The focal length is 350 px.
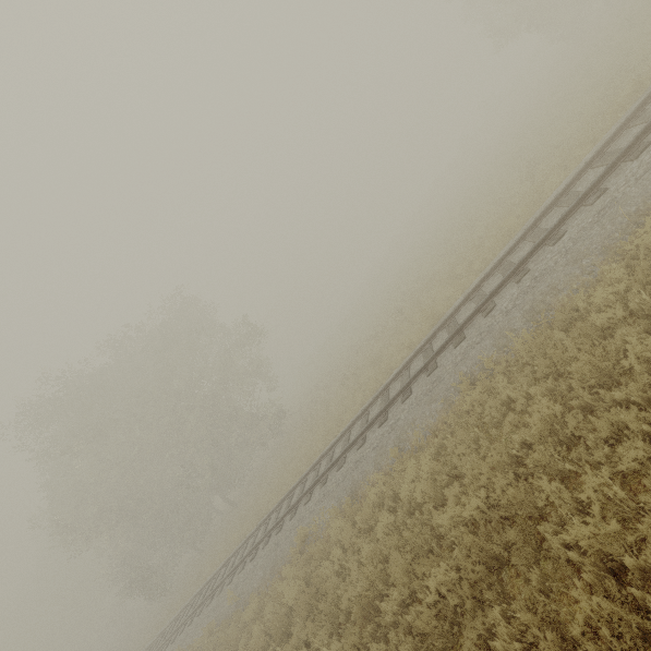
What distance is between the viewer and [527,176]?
15704 millimetres

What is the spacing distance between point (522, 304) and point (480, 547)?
5849mm

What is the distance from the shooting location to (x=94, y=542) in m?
34.8

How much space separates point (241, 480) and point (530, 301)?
30102 millimetres

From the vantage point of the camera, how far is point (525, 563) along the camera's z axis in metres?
4.90

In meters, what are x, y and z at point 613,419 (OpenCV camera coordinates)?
(4.04, 1.31, 4.96)

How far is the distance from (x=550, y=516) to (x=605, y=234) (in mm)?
6077

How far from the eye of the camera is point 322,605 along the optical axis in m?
8.15

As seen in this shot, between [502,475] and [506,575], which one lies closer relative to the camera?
[506,575]

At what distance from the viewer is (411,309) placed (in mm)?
19261

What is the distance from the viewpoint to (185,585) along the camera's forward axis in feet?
88.7

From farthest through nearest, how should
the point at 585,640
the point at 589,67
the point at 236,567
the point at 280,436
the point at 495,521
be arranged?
the point at 280,436, the point at 589,67, the point at 236,567, the point at 495,521, the point at 585,640

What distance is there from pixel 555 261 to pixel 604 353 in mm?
3827

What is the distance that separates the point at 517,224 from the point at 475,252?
9.46 ft

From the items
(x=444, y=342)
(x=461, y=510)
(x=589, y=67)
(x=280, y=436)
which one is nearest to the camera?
(x=461, y=510)

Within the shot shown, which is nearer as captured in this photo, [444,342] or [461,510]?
[461,510]

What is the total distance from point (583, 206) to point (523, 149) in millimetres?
14018

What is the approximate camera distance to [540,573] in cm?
475

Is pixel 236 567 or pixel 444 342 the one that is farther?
pixel 236 567

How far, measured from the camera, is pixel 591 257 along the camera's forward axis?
773cm

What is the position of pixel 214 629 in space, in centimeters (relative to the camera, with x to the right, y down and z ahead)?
(-437, 1192, 1382)

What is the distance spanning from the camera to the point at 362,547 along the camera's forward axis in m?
9.08
